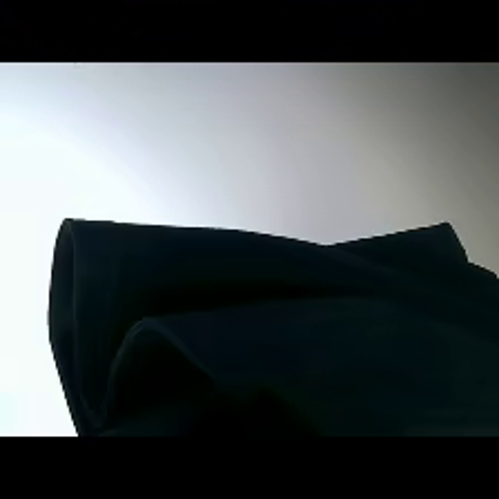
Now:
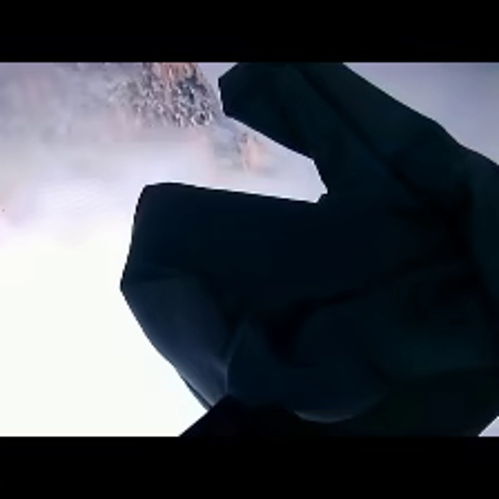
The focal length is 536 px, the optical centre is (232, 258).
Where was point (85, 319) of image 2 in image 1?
out of view
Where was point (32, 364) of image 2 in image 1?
out of view
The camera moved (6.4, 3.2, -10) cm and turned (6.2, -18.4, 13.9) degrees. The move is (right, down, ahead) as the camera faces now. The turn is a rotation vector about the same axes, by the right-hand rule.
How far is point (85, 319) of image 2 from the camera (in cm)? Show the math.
In image 1: out of view, so can't triangulate
Estimated depth ≈ 33.8 cm
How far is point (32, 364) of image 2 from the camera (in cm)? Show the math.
In image 1: out of view, so can't triangulate
Estimated depth ≈ 33.1 cm
